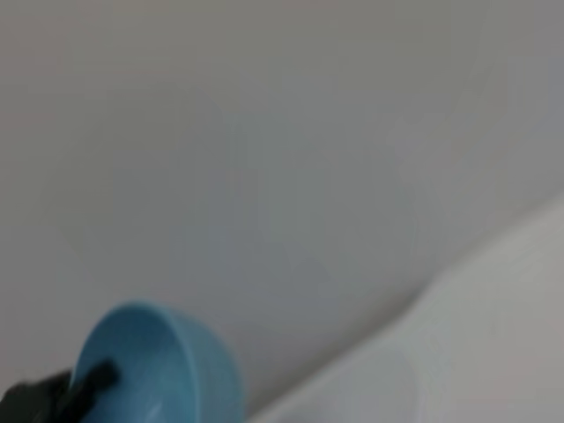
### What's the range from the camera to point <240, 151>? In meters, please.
Around 0.449 m.

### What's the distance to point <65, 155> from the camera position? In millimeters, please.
Around 454 mm.

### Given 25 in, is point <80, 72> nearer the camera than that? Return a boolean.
True

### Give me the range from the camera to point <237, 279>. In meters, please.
Around 0.529 m.

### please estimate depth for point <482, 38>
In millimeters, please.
Around 396 mm.

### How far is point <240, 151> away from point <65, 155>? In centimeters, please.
Around 14.7 cm.

